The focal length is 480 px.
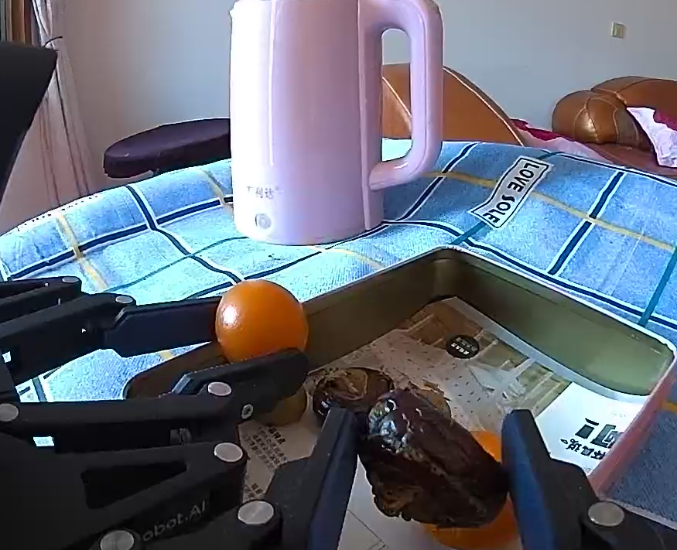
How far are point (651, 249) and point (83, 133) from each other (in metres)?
2.187

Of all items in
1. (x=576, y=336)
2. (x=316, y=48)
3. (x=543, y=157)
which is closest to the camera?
(x=576, y=336)

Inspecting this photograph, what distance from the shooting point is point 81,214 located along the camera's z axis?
0.406 metres

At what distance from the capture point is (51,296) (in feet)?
0.510

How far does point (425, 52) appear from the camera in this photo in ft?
1.060

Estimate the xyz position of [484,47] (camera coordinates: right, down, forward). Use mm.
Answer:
(686, -1155, 2110)

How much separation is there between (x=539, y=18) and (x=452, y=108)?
1.484 meters

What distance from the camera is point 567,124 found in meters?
2.126

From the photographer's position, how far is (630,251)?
1.021ft

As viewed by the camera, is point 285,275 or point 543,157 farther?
point 543,157

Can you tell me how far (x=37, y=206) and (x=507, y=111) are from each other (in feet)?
7.625

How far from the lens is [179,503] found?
8.8cm

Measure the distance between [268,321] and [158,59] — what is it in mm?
2243

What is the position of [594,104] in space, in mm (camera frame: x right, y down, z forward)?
(1244, -886, 2023)

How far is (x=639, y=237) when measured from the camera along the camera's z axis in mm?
317

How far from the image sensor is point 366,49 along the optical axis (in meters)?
0.343

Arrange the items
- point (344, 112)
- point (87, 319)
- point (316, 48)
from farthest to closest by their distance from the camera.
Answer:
point (344, 112)
point (316, 48)
point (87, 319)

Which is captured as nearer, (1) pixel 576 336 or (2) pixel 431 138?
(1) pixel 576 336

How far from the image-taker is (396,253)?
1.180ft

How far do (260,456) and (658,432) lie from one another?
0.189 meters

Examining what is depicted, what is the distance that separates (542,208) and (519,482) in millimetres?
322

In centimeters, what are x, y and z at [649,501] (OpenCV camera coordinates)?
(12.5, 9.5, 14.9)

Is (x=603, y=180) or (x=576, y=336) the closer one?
(x=576, y=336)
